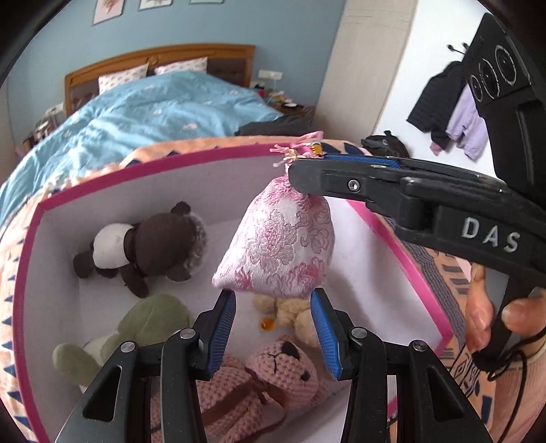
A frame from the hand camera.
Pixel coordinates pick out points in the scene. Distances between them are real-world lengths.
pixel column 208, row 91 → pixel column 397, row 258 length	58.1 inches.
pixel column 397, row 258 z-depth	5.8 inches.
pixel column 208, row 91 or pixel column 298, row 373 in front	Pixel column 298, row 373.
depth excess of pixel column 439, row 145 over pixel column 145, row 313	33.5 inches.
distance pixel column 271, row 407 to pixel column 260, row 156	8.7 inches.
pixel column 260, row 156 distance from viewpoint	8.0 inches.
